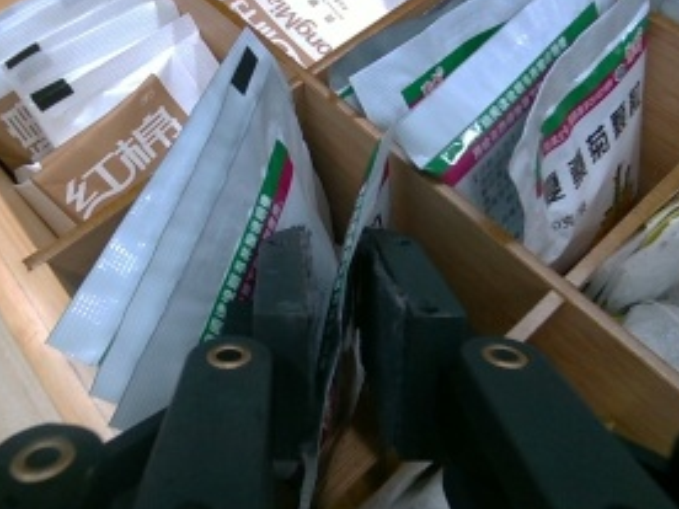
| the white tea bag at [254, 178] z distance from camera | 10cm |
